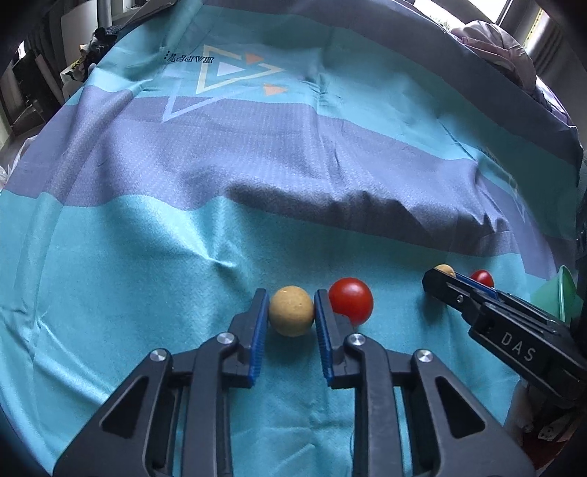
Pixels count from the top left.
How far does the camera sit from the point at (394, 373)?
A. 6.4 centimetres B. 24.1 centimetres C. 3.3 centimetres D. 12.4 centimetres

A. 6.4 centimetres

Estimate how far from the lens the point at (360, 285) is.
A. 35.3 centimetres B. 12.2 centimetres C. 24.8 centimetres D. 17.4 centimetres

B. 12.2 centimetres

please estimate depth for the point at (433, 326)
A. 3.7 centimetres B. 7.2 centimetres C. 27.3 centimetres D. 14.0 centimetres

D. 14.0 centimetres

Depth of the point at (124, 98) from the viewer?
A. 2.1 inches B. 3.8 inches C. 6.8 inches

C. 6.8 inches

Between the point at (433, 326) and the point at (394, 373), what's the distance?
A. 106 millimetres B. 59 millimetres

A. 106 millimetres

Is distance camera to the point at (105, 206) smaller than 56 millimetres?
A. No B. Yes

A. No

